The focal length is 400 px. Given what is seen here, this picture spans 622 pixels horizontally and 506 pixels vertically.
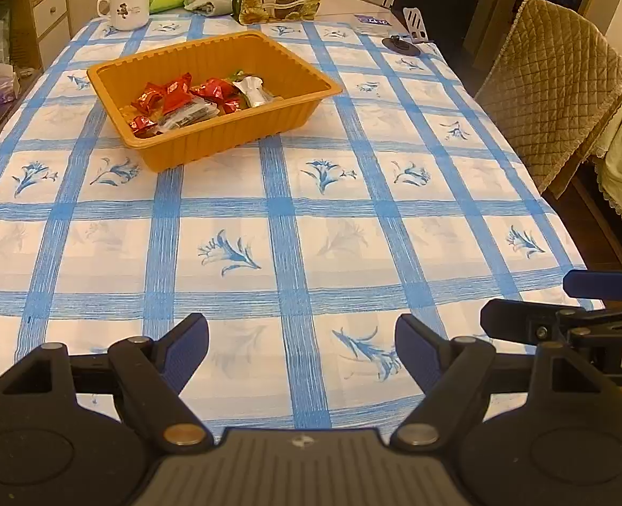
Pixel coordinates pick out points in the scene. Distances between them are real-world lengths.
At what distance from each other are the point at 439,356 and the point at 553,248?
1.496ft

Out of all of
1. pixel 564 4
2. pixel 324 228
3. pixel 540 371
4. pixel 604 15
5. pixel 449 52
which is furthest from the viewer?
pixel 564 4

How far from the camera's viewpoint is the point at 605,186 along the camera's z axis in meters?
1.642

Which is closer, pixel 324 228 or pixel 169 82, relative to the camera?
pixel 324 228

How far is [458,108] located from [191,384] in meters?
0.601

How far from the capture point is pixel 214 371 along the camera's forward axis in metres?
0.296

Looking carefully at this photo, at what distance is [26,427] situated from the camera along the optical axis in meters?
0.053

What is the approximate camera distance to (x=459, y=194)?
1.575 feet

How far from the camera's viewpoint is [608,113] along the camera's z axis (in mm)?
730

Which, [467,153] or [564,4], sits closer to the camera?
[467,153]

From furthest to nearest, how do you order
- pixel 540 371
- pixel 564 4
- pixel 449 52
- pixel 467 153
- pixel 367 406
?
pixel 564 4 → pixel 449 52 → pixel 467 153 → pixel 367 406 → pixel 540 371

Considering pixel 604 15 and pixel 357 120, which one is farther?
pixel 604 15

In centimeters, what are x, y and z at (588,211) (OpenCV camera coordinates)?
(153.0, -19.5, 180.1)

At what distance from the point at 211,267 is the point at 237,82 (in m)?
0.306

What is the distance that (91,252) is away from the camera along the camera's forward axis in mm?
336

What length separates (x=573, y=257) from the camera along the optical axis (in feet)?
1.480

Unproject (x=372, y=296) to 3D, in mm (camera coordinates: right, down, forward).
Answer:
(57, 41, 365)

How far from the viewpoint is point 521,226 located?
46.7 centimetres

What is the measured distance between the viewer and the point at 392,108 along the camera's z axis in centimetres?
58.0

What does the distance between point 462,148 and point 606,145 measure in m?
1.696

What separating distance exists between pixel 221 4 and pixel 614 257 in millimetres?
2044

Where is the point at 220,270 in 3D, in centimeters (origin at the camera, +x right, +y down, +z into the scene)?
(-8.1, 1.6, 35.4)

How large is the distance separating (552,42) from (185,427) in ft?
3.849
